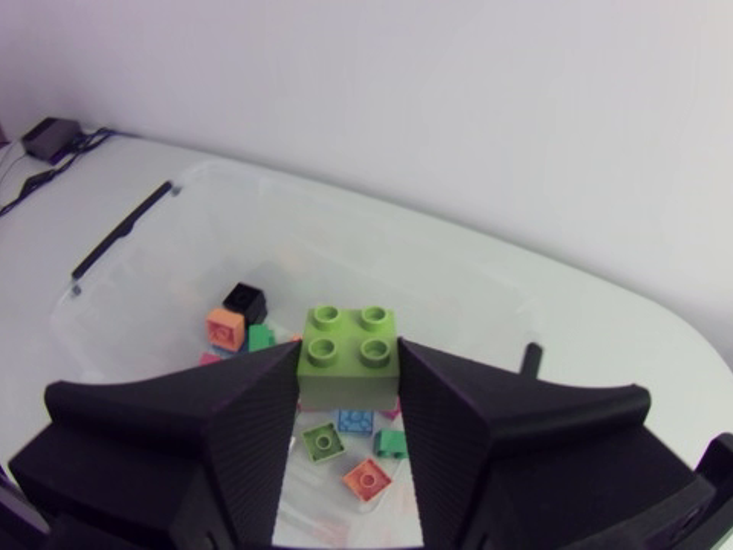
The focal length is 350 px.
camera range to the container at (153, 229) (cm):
44
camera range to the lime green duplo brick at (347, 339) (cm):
11
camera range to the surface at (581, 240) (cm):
43
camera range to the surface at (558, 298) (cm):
41
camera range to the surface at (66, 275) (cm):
38
